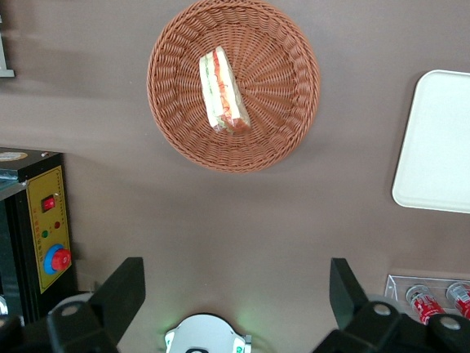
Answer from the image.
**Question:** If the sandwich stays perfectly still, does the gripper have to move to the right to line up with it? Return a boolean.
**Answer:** False

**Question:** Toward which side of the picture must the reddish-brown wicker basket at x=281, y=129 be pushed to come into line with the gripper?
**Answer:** left

